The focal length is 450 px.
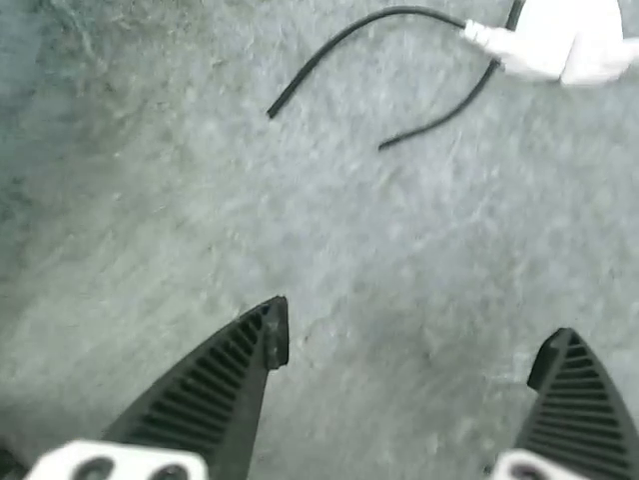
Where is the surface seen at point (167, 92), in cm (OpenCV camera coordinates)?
(-7.7, -7.6, 23.6)

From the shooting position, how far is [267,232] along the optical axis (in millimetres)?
240

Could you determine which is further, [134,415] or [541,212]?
[541,212]

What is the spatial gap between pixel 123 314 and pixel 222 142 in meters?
0.099

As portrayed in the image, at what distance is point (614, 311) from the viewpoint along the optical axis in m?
0.272

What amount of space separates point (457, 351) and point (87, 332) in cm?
19.1

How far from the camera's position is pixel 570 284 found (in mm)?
266

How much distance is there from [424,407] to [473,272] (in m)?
0.078

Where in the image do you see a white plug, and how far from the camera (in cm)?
[558,45], 26.1 cm

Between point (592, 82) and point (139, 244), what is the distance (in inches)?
10.71

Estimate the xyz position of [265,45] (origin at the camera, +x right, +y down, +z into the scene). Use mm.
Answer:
(-27, -105, 248)

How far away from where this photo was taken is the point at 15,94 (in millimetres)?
222

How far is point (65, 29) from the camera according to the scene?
229 millimetres

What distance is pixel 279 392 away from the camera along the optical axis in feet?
0.774

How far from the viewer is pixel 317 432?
0.238 m

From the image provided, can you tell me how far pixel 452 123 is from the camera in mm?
252

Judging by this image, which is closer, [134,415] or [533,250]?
[134,415]

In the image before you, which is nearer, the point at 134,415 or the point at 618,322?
the point at 134,415
